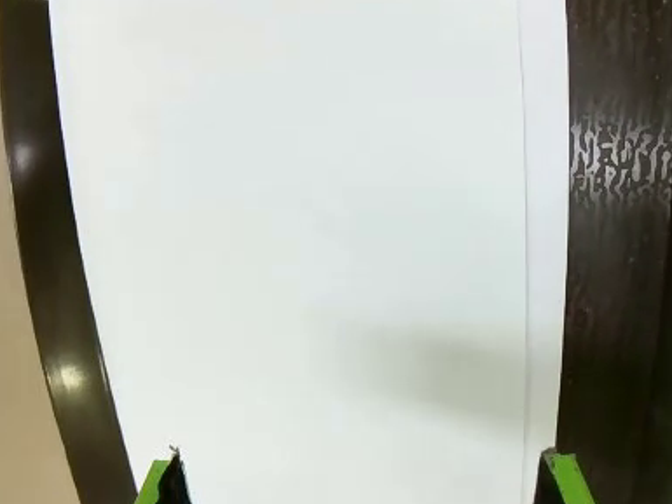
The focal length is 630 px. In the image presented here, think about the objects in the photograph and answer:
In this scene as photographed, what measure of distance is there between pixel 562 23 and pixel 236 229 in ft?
0.437

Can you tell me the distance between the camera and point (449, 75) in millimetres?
167

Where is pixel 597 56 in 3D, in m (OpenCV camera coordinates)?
(0.064, -0.049, 0.142)

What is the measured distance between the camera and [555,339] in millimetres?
166

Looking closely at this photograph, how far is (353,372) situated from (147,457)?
0.503 feet

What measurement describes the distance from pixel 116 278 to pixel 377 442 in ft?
0.472

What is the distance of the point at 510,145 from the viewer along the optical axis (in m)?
0.162

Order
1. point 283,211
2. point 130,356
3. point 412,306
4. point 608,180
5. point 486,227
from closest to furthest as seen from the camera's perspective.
point 608,180 → point 486,227 → point 412,306 → point 283,211 → point 130,356

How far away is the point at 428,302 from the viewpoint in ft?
0.617

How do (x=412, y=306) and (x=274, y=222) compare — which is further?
(x=274, y=222)

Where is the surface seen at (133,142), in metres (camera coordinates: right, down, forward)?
(-0.084, -0.046, 0.249)

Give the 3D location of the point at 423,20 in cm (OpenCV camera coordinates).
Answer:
(2.4, -6.5, 16.7)

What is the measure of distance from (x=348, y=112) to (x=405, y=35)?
0.099ft

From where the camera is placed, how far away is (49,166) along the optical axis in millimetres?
275

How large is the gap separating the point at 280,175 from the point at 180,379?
113mm

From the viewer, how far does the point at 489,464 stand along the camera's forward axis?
0.619ft

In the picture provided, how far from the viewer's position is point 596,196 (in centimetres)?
15.1

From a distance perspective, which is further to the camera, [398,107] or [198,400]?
[198,400]

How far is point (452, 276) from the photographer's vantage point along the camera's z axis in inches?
7.13

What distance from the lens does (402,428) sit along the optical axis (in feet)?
0.674

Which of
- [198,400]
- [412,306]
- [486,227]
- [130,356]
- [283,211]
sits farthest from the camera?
[130,356]

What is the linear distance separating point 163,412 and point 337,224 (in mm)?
145

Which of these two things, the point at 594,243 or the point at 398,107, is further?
the point at 398,107
